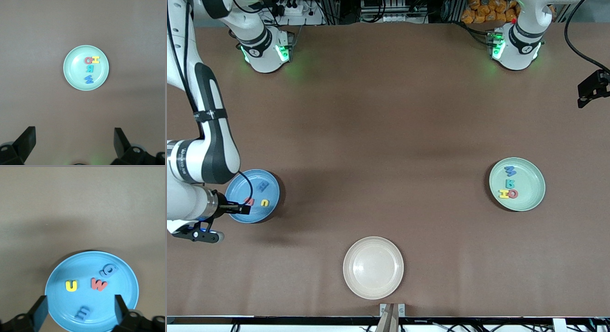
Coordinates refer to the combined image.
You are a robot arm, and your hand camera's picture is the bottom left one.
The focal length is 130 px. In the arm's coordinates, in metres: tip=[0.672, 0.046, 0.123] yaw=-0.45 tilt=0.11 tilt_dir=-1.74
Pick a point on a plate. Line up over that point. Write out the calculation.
Plate: pixel (123, 280)
Where the gripper would land: (82, 265)
Offset right in the picture ≈ 0.089 m
Offset up in the picture ≈ -0.035 m
Picture right, in the arm's axes = (cos(yaw), sin(yaw)) = (cos(-0.45), sin(-0.45)) = (0.900, -0.435)
Picture up, in the arm's axes = (-sin(yaw), cos(yaw)) = (0.435, 0.900)
Move = offset right · picture right + offset up · picture up = 0.089 · (0.900, -0.435) + (-0.035) · (0.435, 0.900) = (0.065, -0.070) m
Target = tip + move = (0.672, 0.046) + (0.065, -0.070) = (0.737, -0.024) m
Distance to move = √(0.065² + (-0.070)²) = 0.096 m
Lined up before the move (within 0.02 m)? 0.096 ≥ 0.02, so no
